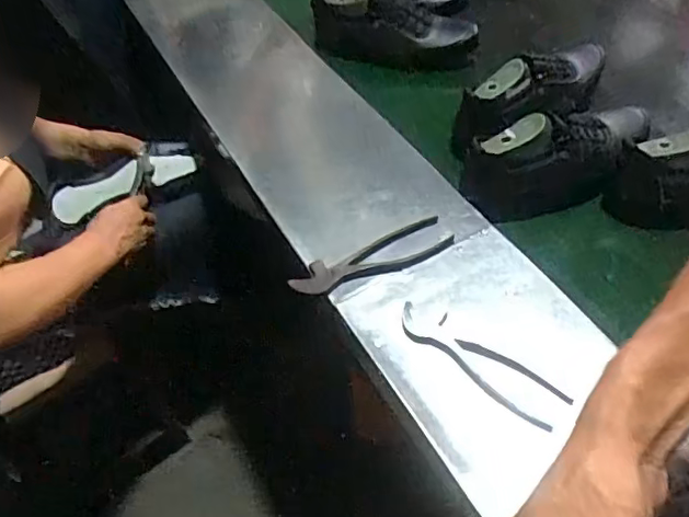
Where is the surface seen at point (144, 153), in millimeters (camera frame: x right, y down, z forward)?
(-334, -174, 1067)

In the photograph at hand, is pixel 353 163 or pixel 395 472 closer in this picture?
pixel 353 163

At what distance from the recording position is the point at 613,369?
1.150ft

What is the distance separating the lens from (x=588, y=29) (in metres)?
1.205

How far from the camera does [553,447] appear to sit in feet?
2.000

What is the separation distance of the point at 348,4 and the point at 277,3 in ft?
2.814

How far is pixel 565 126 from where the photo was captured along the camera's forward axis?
2.656 ft

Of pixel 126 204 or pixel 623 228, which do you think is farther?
pixel 126 204

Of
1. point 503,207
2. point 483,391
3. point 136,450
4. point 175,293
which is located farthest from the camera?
point 136,450

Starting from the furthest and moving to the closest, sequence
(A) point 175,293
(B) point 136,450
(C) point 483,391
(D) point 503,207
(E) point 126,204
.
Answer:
(B) point 136,450, (A) point 175,293, (E) point 126,204, (D) point 503,207, (C) point 483,391

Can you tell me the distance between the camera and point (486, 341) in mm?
682

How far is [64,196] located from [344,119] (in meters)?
0.494

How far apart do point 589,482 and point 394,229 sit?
0.490 meters

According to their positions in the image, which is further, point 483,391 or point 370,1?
point 370,1

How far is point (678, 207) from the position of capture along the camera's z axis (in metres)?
0.788

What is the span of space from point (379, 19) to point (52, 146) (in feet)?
1.983

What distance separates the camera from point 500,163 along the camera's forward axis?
2.620 feet

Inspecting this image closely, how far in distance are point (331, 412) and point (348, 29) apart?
77.7cm

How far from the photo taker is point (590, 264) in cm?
77.6

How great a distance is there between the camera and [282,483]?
53.56 inches

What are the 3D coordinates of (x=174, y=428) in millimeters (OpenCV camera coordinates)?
(-354, 355, 1337)

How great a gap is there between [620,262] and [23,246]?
819mm

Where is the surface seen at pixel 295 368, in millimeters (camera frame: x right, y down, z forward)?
(-102, 228, 1326)
